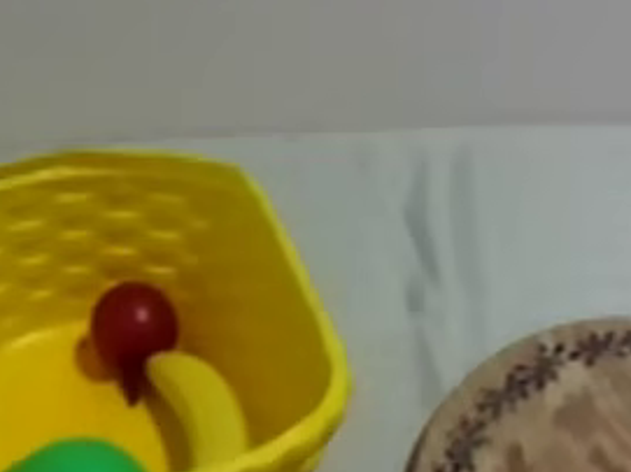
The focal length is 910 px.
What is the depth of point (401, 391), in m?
0.508
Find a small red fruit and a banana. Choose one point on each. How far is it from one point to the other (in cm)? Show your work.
Small red fruit: pixel (133, 319), depth: about 50.8 cm
Banana: pixel (199, 412), depth: about 46.5 cm
Gap in the image plane: about 6.0 cm
Depth gap = 50.8 - 46.5 = 4.3 cm
Total distance = sqrt(gap in the image plane^2 + depth gap^2) = sqrt(6.0^2 + 4.3^2) = 7.4 cm
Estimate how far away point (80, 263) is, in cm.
53.5
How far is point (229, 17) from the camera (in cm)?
68.0
